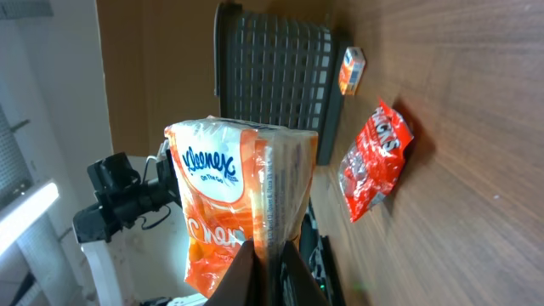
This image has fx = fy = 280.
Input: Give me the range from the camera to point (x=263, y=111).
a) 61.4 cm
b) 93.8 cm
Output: a) 61.4 cm
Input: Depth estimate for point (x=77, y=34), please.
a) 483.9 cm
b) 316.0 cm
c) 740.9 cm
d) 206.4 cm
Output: d) 206.4 cm
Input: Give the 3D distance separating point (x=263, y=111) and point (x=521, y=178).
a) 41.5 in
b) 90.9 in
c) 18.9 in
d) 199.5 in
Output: c) 18.9 in
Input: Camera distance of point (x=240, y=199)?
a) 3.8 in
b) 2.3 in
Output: a) 3.8 in
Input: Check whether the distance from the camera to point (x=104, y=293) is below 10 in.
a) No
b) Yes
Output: a) No
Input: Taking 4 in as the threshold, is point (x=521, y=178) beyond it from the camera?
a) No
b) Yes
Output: b) Yes
